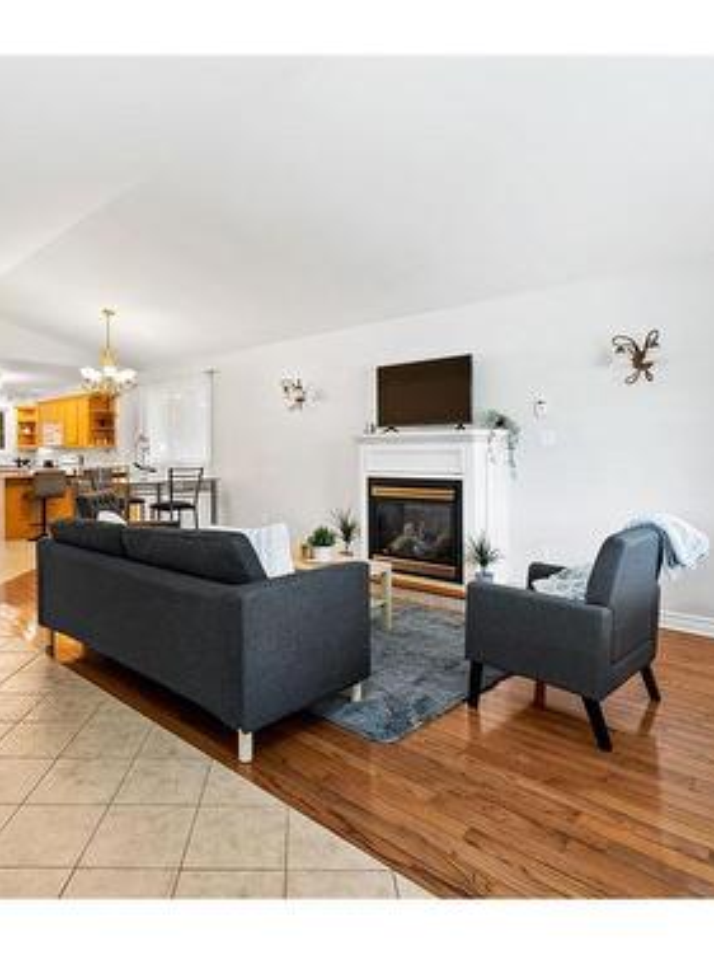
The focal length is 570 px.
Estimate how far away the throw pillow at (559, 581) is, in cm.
280.1
